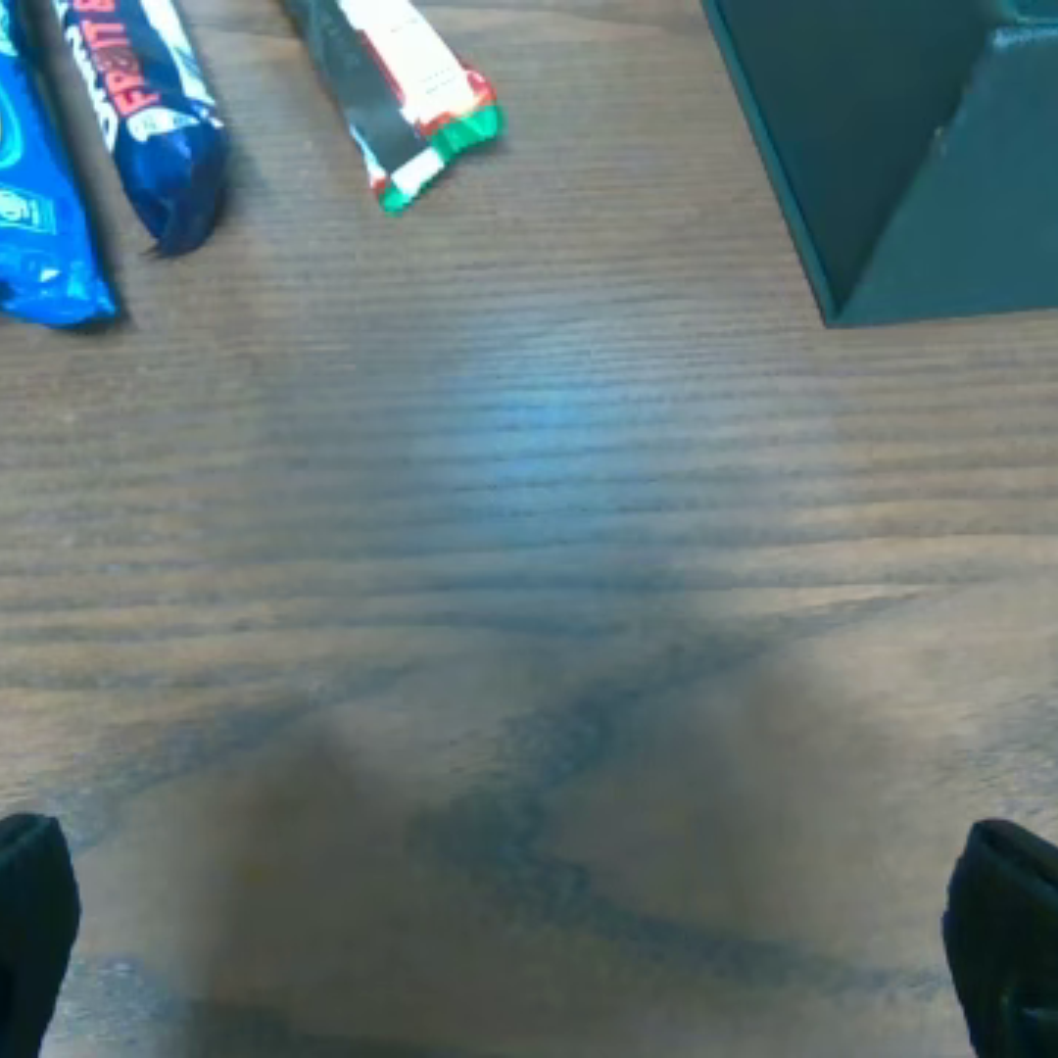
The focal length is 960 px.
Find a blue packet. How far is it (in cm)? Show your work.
Location: (154, 104)
Edge pixels: (100, 134), (206, 89)
Span in the image = √((206 − 100)² + (134 − 89)²) = 115 px
True span ≈ 2.6 cm
Depth = focal length × true span / span in the image = 960 × 2.6 / 115 = 21.7 cm
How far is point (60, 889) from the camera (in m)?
0.096
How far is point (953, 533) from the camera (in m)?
0.206
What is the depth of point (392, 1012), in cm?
15.9
